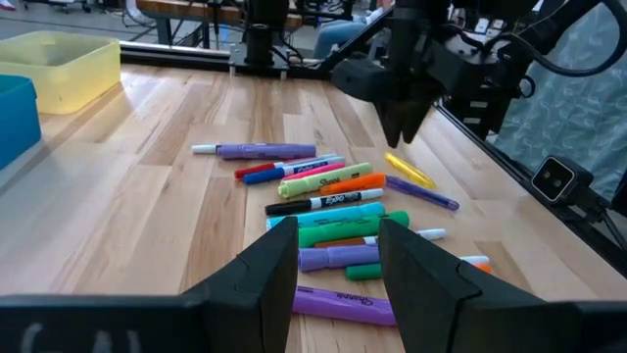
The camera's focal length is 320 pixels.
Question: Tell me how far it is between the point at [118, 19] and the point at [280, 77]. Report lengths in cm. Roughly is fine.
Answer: 470

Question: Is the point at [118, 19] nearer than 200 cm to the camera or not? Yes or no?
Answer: No

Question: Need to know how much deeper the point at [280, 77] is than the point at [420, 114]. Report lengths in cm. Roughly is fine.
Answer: 31

